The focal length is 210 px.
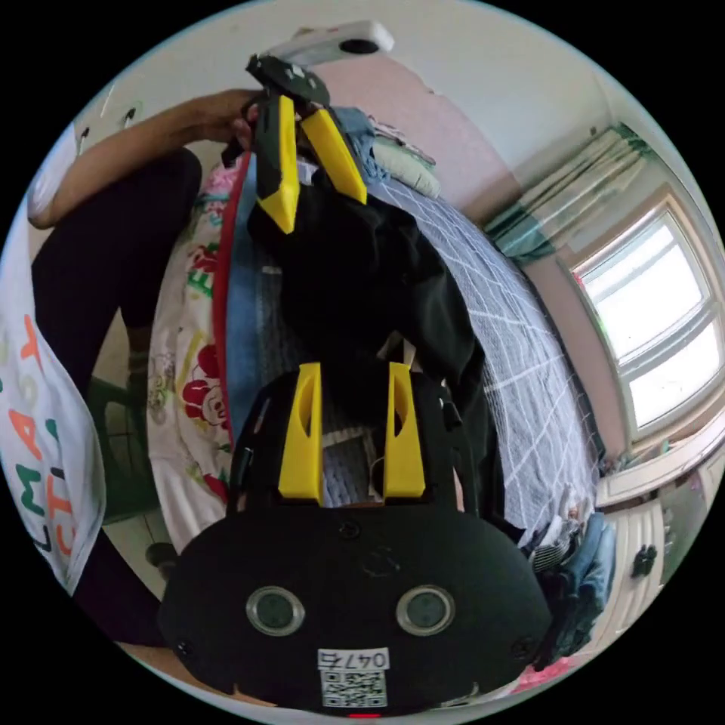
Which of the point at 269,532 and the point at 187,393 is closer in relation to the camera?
the point at 269,532

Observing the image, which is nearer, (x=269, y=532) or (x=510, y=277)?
(x=269, y=532)

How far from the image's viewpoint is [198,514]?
115mm

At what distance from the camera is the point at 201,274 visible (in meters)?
0.175

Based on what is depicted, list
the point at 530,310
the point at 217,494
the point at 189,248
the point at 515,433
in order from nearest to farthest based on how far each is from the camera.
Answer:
the point at 217,494 < the point at 189,248 < the point at 515,433 < the point at 530,310

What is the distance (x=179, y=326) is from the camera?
0.158 meters

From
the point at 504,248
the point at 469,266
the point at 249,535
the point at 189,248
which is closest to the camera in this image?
the point at 249,535

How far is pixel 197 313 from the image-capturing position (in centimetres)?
16.5

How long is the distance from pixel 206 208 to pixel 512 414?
719 mm

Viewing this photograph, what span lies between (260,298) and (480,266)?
0.839 metres

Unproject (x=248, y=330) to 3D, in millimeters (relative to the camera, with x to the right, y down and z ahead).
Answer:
(-110, -33, 183)

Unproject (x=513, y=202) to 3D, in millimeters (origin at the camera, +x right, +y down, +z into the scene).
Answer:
(1325, -1443, 1263)

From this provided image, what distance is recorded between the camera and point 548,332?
46.40 inches

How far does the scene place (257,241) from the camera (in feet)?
0.710

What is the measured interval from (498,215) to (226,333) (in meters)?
2.091

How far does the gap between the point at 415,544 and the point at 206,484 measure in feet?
0.569

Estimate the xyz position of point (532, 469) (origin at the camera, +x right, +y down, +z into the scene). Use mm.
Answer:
(423, 261, 392)

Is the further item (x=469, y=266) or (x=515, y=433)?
(x=469, y=266)

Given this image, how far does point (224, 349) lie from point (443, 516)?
0.199m

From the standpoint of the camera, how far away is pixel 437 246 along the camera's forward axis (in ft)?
1.761

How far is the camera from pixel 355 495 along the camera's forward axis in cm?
17.5

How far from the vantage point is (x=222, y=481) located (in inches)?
5.24

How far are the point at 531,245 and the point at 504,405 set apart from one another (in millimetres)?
1777
